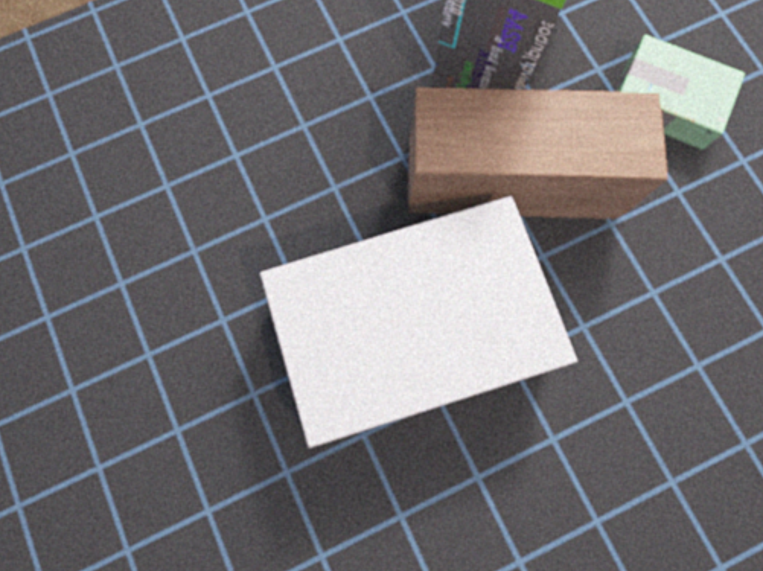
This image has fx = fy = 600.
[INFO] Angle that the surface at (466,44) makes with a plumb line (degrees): 0
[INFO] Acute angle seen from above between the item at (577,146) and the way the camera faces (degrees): 88
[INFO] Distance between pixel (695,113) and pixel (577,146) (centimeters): 11.0
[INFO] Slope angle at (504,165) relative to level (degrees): 1
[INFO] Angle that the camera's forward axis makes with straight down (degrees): 12
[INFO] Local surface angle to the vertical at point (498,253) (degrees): 90
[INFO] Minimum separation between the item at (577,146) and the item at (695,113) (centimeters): 2.2
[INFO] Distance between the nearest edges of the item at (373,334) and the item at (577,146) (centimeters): 0.9
